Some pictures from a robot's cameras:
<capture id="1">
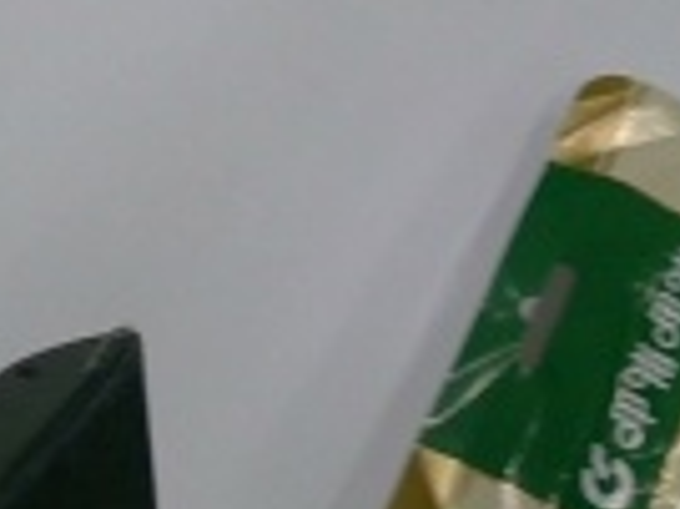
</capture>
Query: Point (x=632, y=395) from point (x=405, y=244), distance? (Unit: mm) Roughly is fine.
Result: 67 mm
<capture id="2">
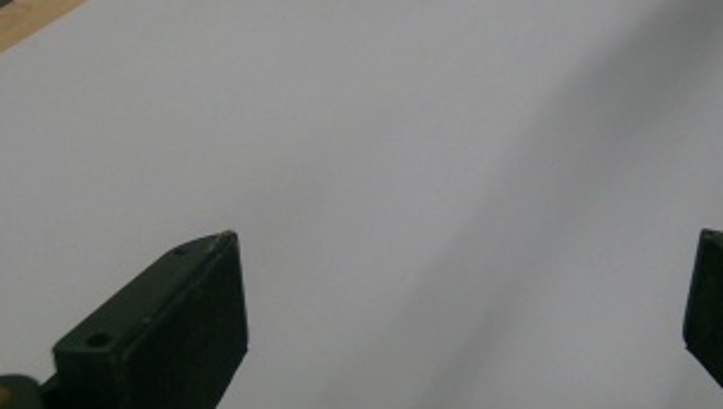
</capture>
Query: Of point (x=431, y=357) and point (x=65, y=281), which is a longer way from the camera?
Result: point (x=65, y=281)
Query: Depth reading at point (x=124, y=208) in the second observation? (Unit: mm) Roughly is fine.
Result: 254 mm
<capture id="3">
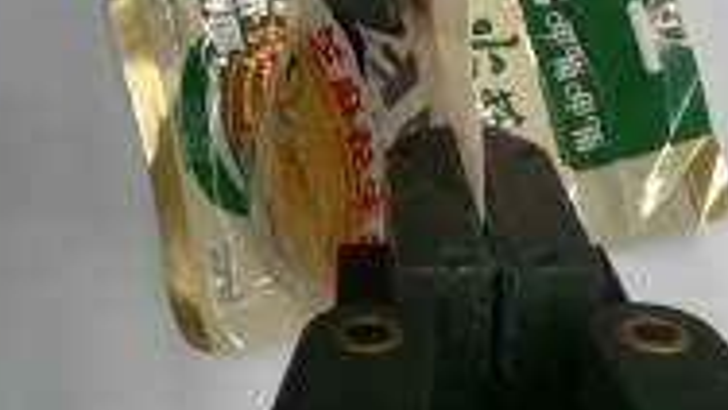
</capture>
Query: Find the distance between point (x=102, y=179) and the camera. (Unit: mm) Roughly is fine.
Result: 257 mm
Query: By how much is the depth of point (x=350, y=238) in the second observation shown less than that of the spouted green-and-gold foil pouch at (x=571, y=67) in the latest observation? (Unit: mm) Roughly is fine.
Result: 52 mm
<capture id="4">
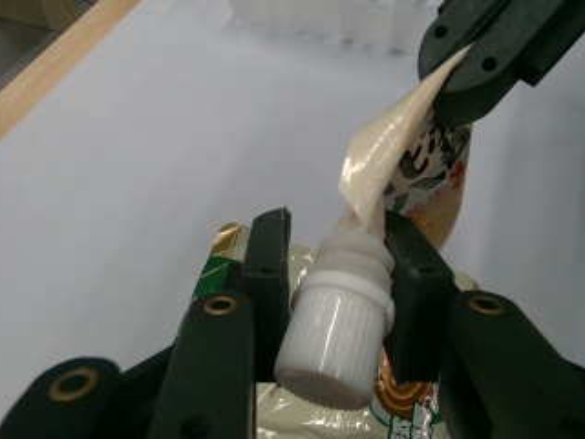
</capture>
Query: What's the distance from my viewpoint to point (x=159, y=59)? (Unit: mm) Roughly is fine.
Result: 405 mm
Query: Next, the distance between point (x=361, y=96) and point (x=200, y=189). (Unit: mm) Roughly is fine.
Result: 163 mm
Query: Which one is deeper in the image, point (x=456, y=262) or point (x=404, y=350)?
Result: point (x=456, y=262)
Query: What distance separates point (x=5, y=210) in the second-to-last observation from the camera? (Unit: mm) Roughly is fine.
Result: 253 mm
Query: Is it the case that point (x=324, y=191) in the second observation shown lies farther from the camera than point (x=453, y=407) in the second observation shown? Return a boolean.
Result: true
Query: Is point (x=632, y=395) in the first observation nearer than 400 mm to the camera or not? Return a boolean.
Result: true
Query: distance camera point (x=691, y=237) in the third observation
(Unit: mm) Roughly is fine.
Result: 280 mm
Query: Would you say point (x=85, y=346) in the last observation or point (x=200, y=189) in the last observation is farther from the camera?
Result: point (x=200, y=189) in the last observation
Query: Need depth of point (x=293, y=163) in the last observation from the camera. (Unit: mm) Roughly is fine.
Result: 319 mm
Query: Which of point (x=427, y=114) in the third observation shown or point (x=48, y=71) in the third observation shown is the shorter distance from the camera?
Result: point (x=427, y=114) in the third observation shown
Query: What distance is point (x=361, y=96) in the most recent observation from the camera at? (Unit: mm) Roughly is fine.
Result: 351 mm
